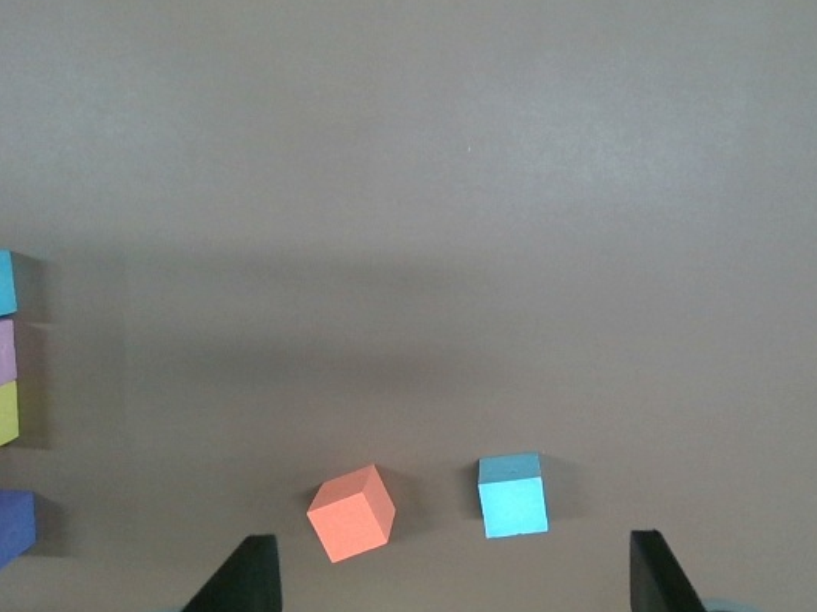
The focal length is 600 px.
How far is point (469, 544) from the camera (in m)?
0.646
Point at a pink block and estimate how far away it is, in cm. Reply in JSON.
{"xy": [353, 512], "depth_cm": 56.9}
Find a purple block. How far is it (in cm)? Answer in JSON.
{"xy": [23, 524], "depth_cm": 61.7}
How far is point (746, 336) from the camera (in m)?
0.597
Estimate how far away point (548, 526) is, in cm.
58.3
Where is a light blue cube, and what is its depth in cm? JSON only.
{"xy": [511, 478], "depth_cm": 57.8}
